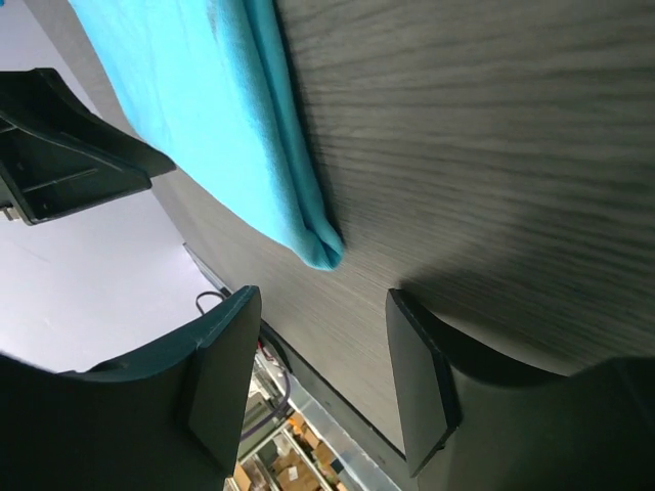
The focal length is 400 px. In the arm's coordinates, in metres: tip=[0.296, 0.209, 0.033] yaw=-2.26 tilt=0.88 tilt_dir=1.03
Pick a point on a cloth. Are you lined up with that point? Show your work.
Cloth: at (197, 69)
Going straight down, the gripper lands at: (365, 260)
Offset right in the image ≈ -0.071 m
Offset up in the image ≈ 0.054 m
Image right, in the arm's axes = (cos(yaw), sin(yaw)) = (cos(-2.26), sin(-2.26)) = (-0.636, -0.772)
Image up, in the arm's axes = (-sin(yaw), cos(yaw)) = (0.772, -0.636)
Move = offset right × image right + offset up × image up = -0.071 × (-0.636, -0.772) + 0.054 × (0.772, -0.636) = (0.087, 0.020) m
Target = tip + move = (0.296, 0.209) + (0.087, 0.020) = (0.383, 0.229) m
Distance to move = √(0.087² + 0.020²) = 0.089 m
Lined up (within 0.02 m)? 0.089 ≥ 0.02, so no
